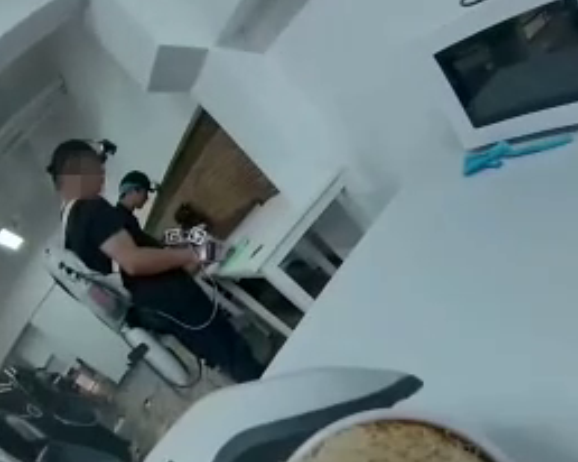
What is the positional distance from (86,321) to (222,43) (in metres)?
4.693

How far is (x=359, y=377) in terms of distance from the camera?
0.375 feet

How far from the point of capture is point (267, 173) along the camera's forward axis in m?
1.898

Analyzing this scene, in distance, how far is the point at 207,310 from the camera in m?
1.528

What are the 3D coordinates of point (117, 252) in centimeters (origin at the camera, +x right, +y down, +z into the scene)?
(-68.4, 5.8, 138.7)

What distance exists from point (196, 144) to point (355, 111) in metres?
1.458

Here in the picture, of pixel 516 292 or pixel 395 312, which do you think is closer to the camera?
pixel 516 292

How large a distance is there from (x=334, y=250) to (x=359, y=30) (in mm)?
1214

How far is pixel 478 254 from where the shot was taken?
401 millimetres

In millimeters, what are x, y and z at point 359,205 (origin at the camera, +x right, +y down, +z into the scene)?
(296, -117, 1472)

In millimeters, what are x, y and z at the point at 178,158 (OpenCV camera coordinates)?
(-877, -585, 2854)

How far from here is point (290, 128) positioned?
5.170ft

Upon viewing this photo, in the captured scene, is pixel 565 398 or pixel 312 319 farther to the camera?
pixel 312 319

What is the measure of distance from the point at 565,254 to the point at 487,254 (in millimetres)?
107

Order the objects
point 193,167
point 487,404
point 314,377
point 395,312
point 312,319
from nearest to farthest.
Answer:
point 314,377
point 487,404
point 395,312
point 312,319
point 193,167

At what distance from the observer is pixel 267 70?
5.080 feet

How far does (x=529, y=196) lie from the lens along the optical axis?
416mm

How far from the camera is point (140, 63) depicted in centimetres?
158.8

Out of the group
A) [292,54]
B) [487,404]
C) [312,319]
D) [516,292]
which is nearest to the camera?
[487,404]

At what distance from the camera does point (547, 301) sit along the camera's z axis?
10.39 inches

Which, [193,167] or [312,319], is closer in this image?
[312,319]

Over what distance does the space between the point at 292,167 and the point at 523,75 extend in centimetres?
127.7

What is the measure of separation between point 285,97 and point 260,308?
1.078 meters
